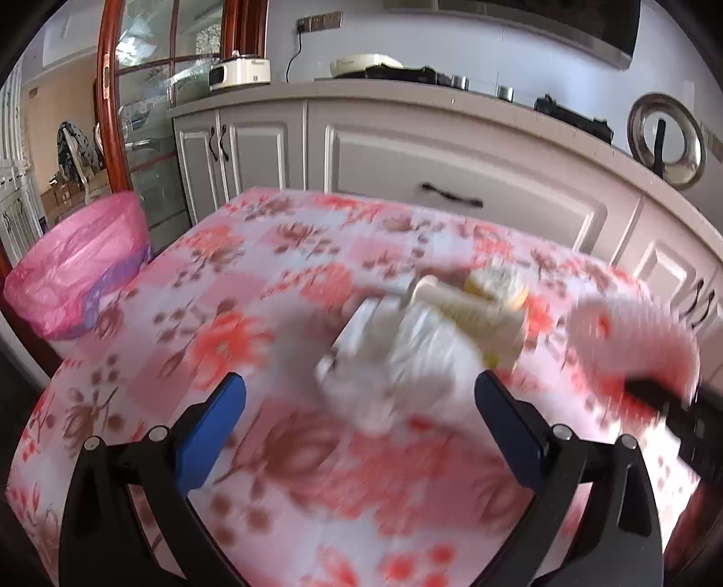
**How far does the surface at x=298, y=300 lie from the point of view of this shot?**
10 inches

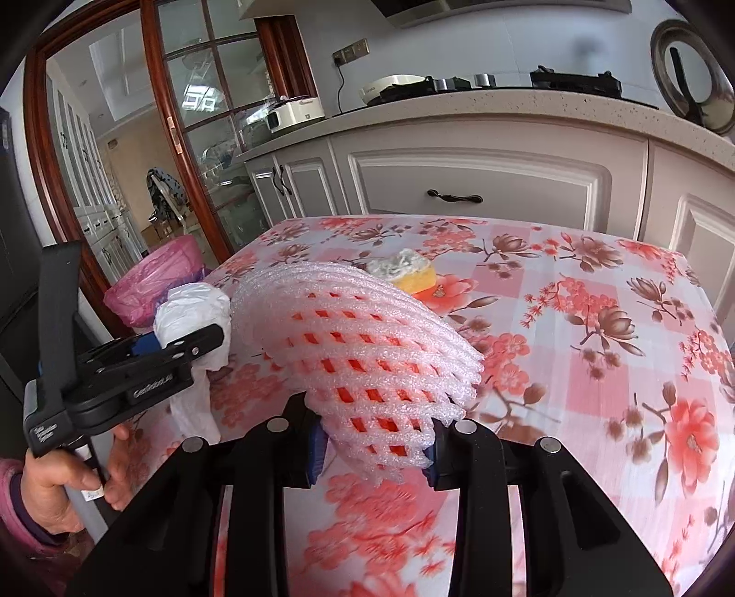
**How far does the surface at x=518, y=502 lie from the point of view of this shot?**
4 inches

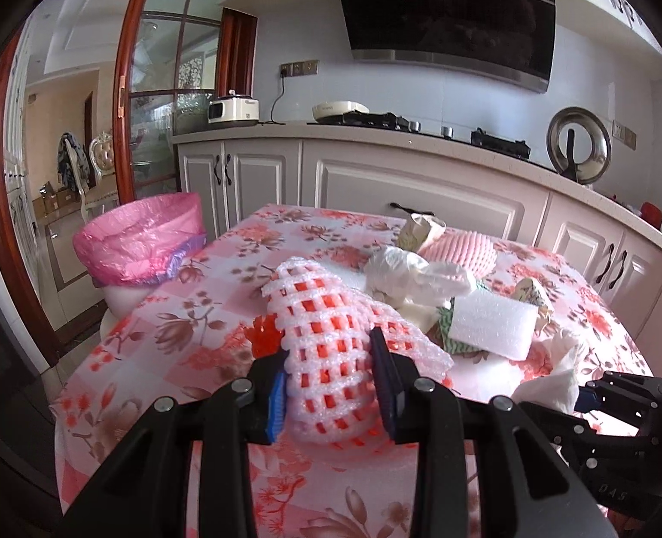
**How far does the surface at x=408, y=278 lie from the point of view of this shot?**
10 inches

